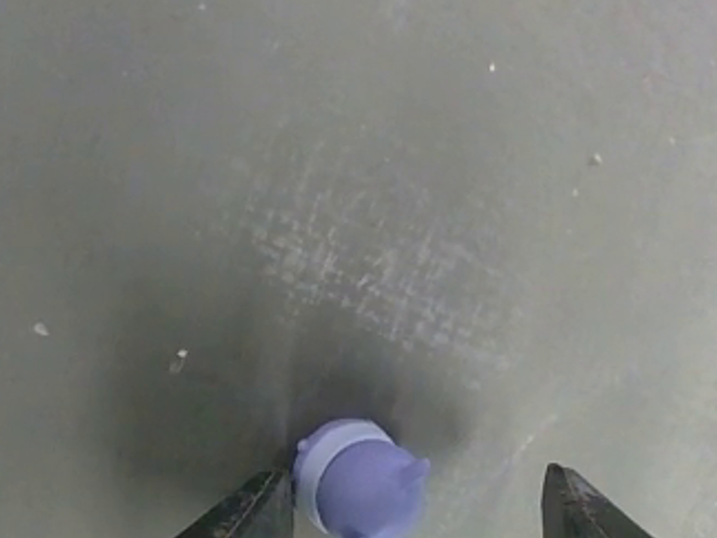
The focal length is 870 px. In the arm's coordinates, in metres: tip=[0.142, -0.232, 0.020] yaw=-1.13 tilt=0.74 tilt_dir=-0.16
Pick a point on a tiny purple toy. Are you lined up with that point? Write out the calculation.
Tiny purple toy: at (358, 481)
Spot straight below the gripper: (411, 482)
Gap right in the image ~ -0.012 m
Gap up in the image ~ 0.005 m
Image right, in the arm's axes = (cos(yaw), sin(yaw)) = (cos(-1.13), sin(-1.13)) = (0.427, -0.904)
Image up, in the arm's axes = (-sin(yaw), cos(yaw)) = (0.904, 0.427)
Move = gap right * image right + gap up * image up = -0.012 * (0.427, -0.904) + 0.005 * (0.904, 0.427) = (-0.001, 0.013) m
Target = tip + move = (0.142, -0.232) + (-0.001, 0.013) = (0.141, -0.219) m
Distance to move = sqrt((-0.001)**2 + 0.013**2) = 0.013 m
Lined up (within 0.02 m)? 0.013 < 0.02, so yes
